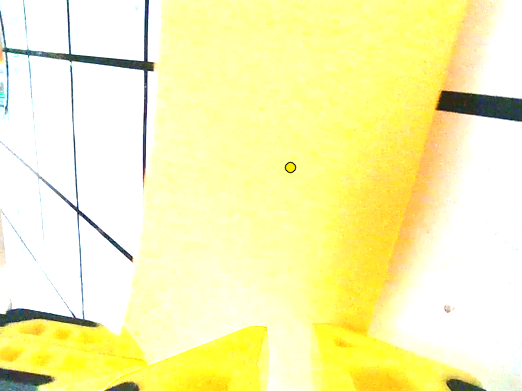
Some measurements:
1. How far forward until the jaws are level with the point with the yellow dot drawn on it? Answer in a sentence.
Ignoring sideways offset, the point with the yellow dot drawn on it is ahead of the fingertips along the gripper's pointing direction by 0.024 metres.
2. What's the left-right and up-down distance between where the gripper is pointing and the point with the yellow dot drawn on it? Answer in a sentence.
You point straight at the point with the yellow dot drawn on it after moving 0.001 metres to the right and 0.038 metres up.
